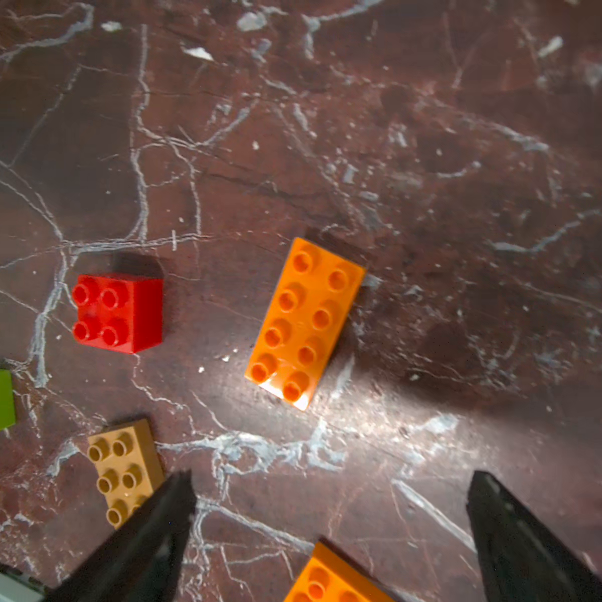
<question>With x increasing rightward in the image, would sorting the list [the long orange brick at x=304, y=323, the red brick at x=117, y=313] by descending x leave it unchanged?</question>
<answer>Yes</answer>
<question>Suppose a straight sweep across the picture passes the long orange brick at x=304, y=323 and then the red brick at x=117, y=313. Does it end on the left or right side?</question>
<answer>Left</answer>
